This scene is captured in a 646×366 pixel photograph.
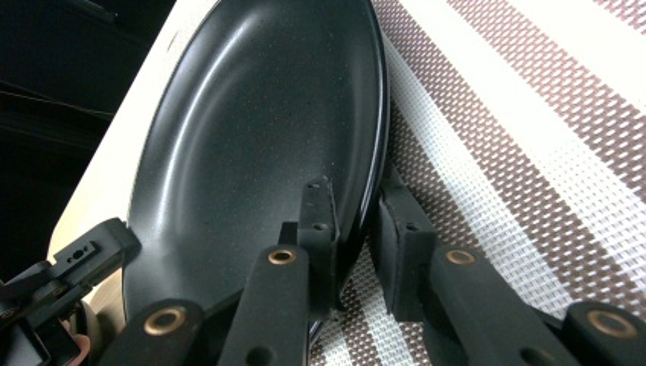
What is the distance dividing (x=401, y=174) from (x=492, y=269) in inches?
2.19

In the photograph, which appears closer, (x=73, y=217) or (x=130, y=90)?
(x=130, y=90)

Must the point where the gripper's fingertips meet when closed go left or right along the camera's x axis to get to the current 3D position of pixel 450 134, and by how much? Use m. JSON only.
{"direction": "right", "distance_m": 0.032}

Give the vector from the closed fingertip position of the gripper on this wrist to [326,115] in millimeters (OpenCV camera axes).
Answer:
(-7, -33, 18)

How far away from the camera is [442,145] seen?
0.107 metres

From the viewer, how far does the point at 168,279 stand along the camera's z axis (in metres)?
0.192

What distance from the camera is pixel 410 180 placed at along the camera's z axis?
112mm

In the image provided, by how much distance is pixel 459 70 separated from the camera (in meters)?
0.108

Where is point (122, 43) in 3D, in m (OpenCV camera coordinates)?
(-0.951, -0.662, 1.565)

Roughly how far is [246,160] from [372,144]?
0.352ft

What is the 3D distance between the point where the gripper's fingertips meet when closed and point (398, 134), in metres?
0.030

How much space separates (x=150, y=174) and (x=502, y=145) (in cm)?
22.4

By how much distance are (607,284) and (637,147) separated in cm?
3.1

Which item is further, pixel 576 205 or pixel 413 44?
pixel 413 44

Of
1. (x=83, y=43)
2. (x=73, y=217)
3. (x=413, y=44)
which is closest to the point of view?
(x=413, y=44)

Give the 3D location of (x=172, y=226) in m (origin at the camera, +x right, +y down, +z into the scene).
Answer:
(-0.097, 0.028, 0.215)

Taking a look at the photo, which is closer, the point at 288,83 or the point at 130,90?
the point at 288,83

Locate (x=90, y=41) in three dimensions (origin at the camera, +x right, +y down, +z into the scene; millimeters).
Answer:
(-1050, -637, 1488)

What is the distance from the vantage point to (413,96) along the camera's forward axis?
119 mm

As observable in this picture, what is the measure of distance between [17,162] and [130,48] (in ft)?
2.312

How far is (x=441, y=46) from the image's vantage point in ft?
0.378

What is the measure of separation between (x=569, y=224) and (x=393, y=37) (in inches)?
3.47

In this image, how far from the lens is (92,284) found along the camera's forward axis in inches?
8.46

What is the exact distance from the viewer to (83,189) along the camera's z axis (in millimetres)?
524

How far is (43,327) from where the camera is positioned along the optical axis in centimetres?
20.0

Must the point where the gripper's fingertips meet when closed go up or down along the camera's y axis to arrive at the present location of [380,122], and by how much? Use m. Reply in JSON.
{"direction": "up", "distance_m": 0.022}

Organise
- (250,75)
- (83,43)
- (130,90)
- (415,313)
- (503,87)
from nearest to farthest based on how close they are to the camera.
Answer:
(415,313), (503,87), (250,75), (130,90), (83,43)
